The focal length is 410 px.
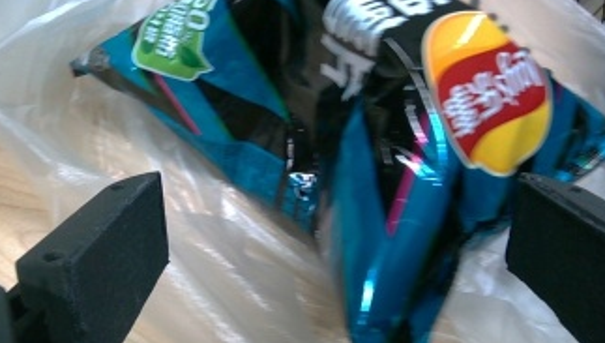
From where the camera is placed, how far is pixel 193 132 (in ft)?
0.610

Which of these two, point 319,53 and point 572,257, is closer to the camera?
point 572,257

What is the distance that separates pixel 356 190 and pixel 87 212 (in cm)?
7.1

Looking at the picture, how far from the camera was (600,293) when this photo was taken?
0.071 metres

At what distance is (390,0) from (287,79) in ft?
0.173

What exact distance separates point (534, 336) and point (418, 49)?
0.153 m

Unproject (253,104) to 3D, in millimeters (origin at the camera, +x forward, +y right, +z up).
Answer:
(175, -21, 29)

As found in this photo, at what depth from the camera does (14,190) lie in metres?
0.174

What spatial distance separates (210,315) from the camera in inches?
6.47

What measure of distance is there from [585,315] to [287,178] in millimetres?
122

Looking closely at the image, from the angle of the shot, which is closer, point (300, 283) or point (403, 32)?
point (403, 32)

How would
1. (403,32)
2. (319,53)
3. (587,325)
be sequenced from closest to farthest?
(587,325) < (403,32) < (319,53)

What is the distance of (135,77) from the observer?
0.175 metres

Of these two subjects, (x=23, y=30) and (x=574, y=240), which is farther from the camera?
(x=23, y=30)

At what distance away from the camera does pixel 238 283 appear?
0.571ft

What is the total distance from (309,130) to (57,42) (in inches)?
4.89

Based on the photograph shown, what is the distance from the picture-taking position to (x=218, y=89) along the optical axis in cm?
17.1

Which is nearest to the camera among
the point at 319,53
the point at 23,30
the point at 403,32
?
the point at 403,32

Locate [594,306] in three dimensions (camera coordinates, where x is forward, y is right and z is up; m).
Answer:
(0.072, 0.052, -0.024)

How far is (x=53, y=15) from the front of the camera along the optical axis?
0.591ft

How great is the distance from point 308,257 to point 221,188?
0.053 meters

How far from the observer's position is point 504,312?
0.193 m

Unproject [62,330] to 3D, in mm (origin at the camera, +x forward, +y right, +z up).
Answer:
(62, -36, -24)
